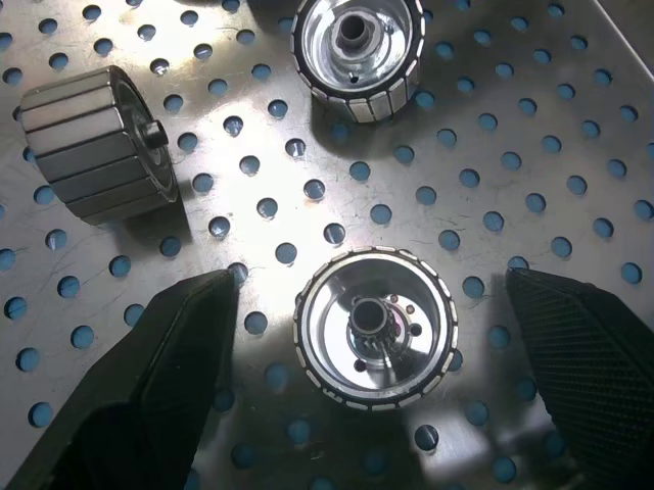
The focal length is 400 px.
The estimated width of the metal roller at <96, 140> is 29 millimeters.
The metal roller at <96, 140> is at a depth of 87 millimeters.
